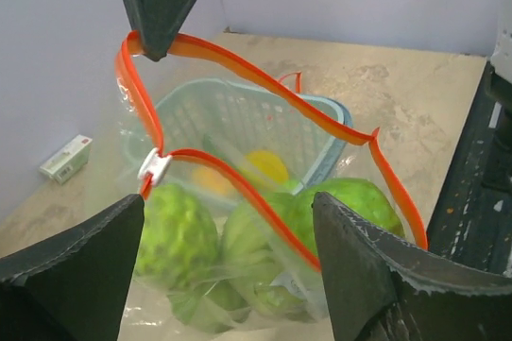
> Compared with the jaws, is the basket at (x=249, y=116) on the left or the right?
right
> The basket at (x=249, y=116): still ahead of the fingertips after they advance 67 cm in the direction they face? (Y/N)
N.
